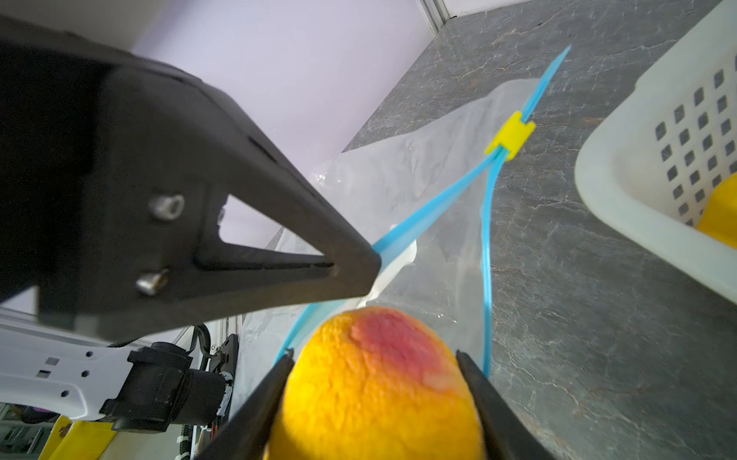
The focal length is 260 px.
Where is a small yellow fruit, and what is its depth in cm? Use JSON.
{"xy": [380, 400], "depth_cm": 5.9}
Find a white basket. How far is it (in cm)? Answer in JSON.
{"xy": [653, 161], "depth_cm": 13.1}
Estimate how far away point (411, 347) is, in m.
0.07
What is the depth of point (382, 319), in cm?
8.0
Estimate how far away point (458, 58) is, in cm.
45.6
